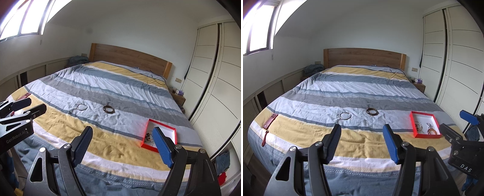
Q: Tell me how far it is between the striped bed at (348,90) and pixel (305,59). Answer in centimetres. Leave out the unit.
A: 168
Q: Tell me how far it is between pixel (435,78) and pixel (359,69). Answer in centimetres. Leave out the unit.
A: 153
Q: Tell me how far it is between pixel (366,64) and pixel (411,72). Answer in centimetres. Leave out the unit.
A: 113
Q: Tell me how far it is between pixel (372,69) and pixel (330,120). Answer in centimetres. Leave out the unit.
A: 137
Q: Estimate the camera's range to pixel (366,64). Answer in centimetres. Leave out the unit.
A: 188
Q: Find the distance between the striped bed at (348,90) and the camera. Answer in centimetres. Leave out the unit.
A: 89
